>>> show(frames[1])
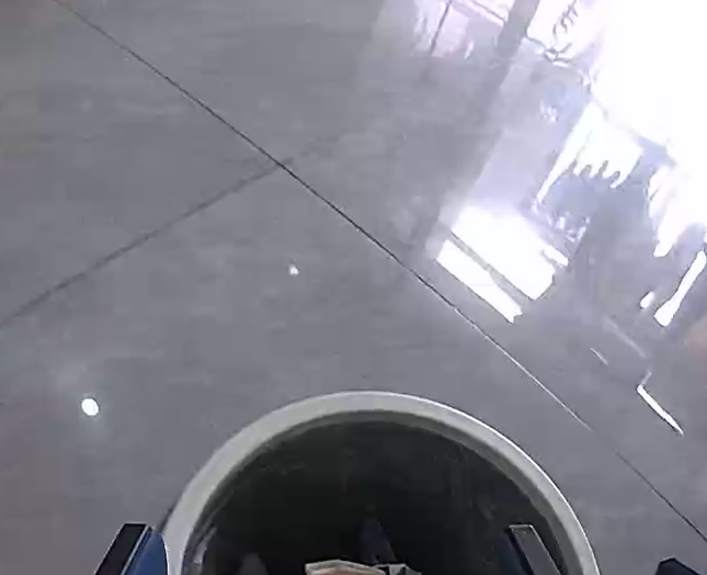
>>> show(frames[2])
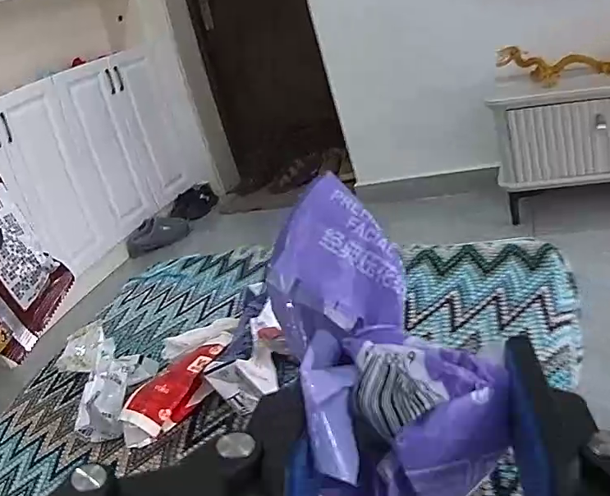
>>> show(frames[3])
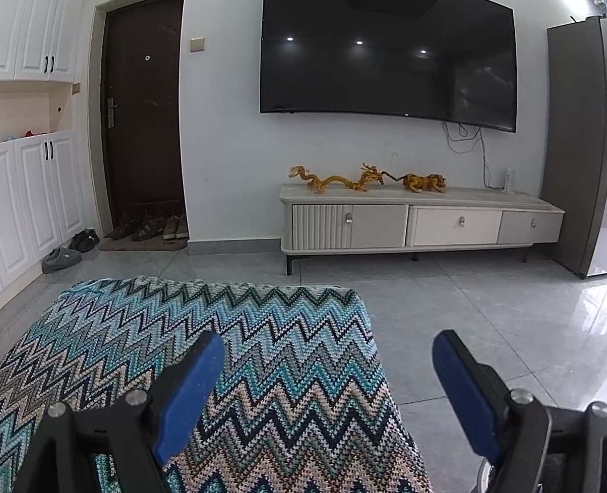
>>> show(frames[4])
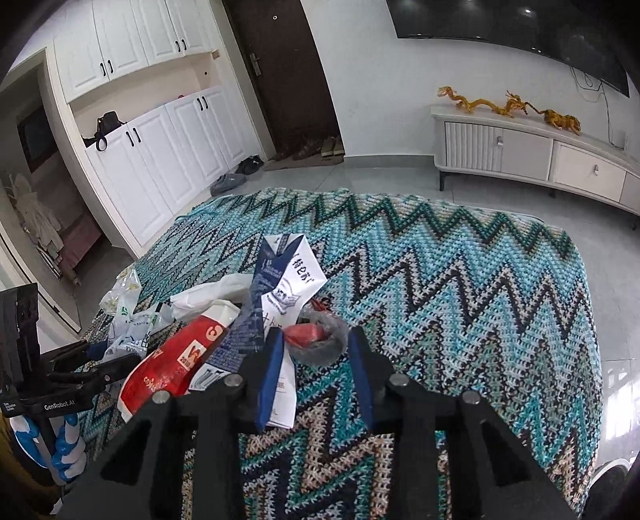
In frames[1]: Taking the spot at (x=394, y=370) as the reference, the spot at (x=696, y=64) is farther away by nine hundred fifty-five millimetres.
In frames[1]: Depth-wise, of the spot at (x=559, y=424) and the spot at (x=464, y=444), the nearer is the spot at (x=464, y=444).
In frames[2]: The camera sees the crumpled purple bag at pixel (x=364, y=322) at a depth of one hundred thirty-seven millimetres.
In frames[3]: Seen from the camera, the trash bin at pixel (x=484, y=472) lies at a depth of three hundred thirty-eight millimetres.
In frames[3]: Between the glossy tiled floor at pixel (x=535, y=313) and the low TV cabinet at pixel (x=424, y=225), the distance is seven hundred thirty-six millimetres.
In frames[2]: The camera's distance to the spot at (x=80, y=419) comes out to four hundred twenty-seven millimetres.
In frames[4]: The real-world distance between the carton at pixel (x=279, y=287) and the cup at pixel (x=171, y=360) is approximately ninety-two millimetres.
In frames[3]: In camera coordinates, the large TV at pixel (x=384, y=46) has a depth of one thousand three hundred fifty-nine millimetres.
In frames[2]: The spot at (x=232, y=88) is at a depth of two thousand six hundred eighty-six millimetres.
